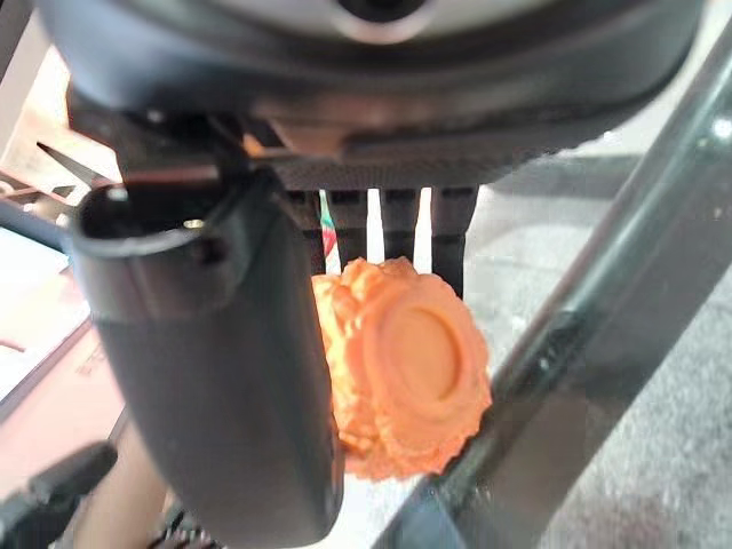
Is the point at <355, 332> nearer to the camera than the point at <714, 288>, or the other way round?

The point at <355, 332>, I think.

Distance of the point at <205, 138> relative to the point at <355, 332>?

Best guess: 0.068 metres.

What's the z-distance of the point at <392, 217> from the camera?

It's roughly 0.127 metres from the lens.

Compute the depth of the point at <360, 472> in camera coordinates.

Somewhere near 0.097 metres.

Give the depth of the point at <678, 410> relative to the camera.

0.120 metres.

